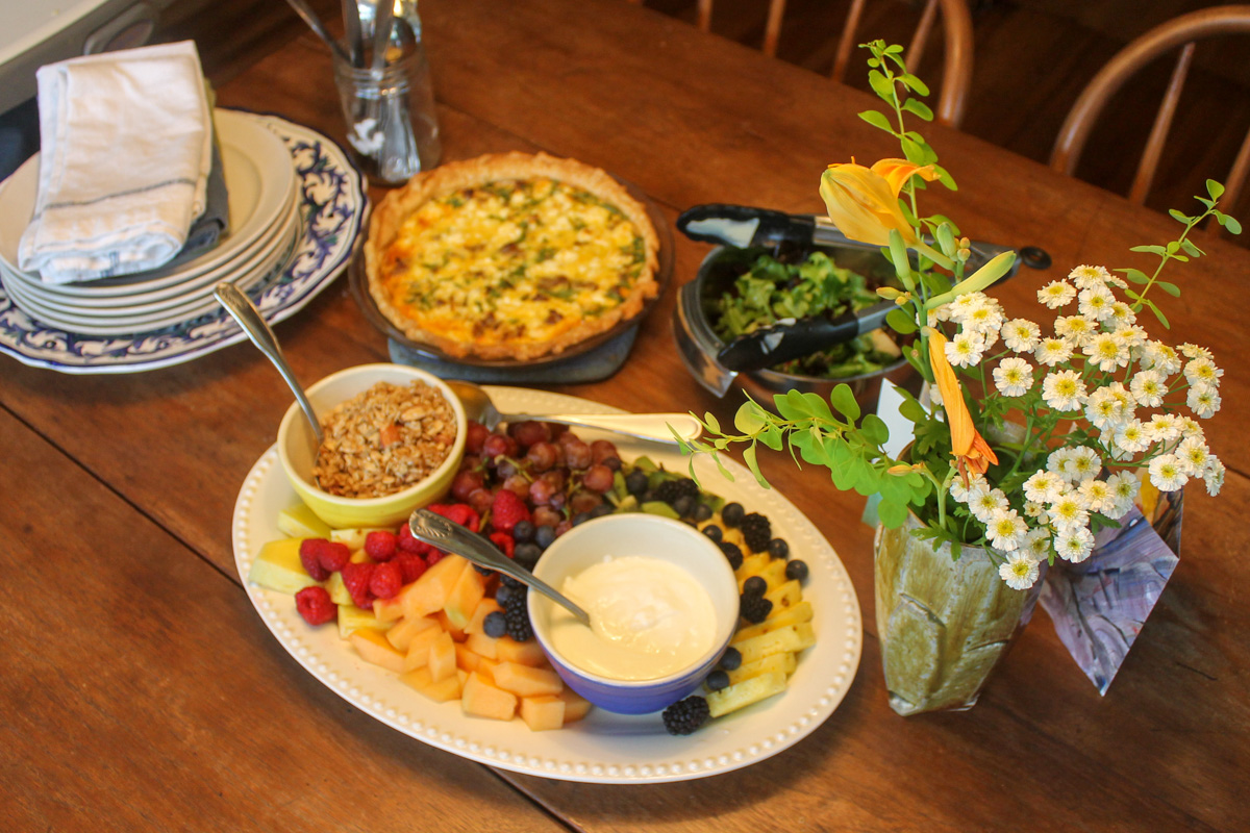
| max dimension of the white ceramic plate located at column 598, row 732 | 36.5 cm |
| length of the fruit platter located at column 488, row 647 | 38.8 cm |
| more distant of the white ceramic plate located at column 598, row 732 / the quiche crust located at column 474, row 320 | The quiche crust |
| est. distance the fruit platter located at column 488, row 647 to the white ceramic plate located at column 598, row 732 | 8.6 cm |
